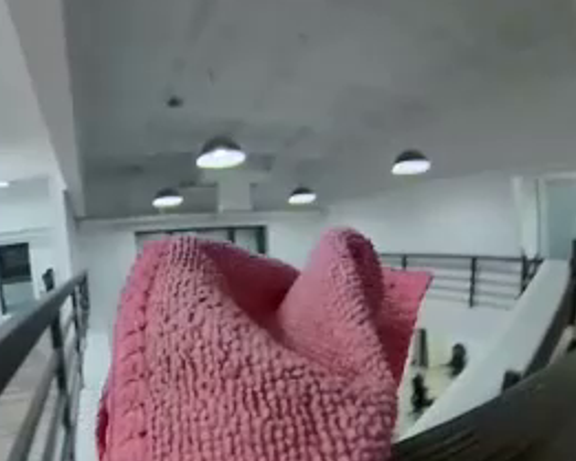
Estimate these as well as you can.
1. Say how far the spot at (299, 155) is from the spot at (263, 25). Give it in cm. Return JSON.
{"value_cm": 452.8}
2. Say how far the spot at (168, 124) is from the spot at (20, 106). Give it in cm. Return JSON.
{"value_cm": 255.0}
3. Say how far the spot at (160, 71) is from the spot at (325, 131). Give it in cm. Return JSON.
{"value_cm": 370.8}
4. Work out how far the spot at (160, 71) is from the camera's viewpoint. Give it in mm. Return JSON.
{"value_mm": 4281}
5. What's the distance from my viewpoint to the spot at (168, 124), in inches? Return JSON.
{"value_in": 225.9}
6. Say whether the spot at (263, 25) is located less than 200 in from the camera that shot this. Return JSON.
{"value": true}
